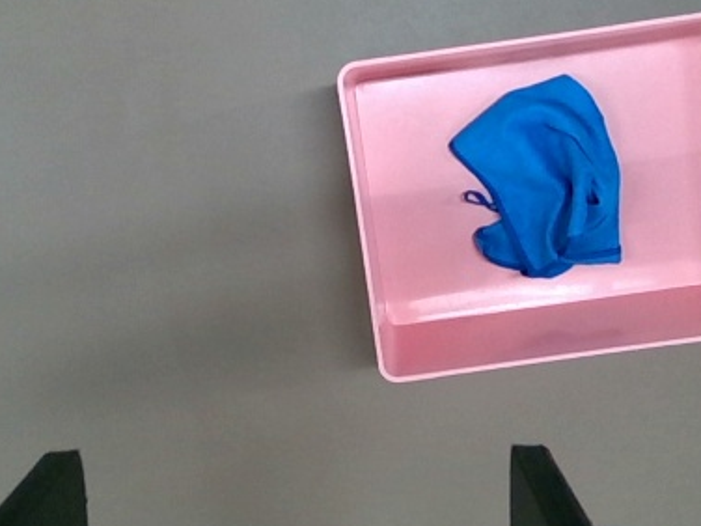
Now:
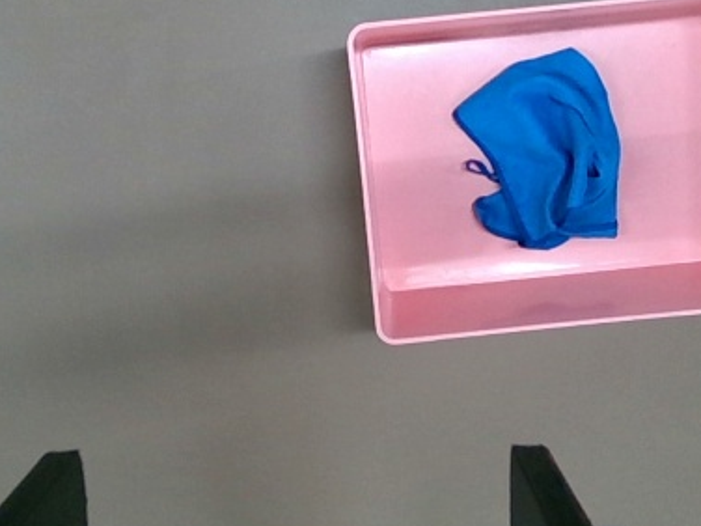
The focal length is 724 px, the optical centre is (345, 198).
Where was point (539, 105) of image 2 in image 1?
[535, 133]
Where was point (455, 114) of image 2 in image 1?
[451, 146]
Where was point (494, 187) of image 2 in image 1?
[494, 217]
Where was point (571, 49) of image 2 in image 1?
[565, 75]
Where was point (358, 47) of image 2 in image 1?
[350, 84]
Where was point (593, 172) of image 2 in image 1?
[593, 199]
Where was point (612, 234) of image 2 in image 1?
[616, 259]
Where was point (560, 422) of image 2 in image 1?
[572, 452]
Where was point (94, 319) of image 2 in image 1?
[96, 364]
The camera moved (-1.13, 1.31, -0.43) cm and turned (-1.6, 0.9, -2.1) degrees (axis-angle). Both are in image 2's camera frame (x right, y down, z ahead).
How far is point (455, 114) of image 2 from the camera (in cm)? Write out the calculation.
In image 1: (451, 146)
Lens distortion: small
Without the rotation = (451, 146) rotated by (1.6, -0.9, 2.1) degrees = (442, 129)
Shift in y = 129 - 114 = 15 px
Pixels from centre = 129 - 198 = -69 px
Depth = (focal length * move down - pixels from centre * move ahead) / shift = (724 * 1.31 - (-69) * (-0.43)) / 15 = (948.44 - 29.67) / 15 = 918.77 / 15 = 61.3 cm
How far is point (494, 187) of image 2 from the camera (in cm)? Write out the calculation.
In image 1: (494, 217)
Lens distortion: small
Without the rotation = (494, 217) rotated by (1.6, -0.9, 2.1) degrees = (482, 202)
Shift in y = 202 - 187 = 15 px
Pixels from centre = 202 - 198 = 4 px
Depth = (focal length * move down - pixels from centre * move ahead) / shift = (724 * 1.31 - 4 * (-0.43)) / 15 = (948.44 - (-1.72)) / 15 = 950.16 / 15 = 63.3 cm
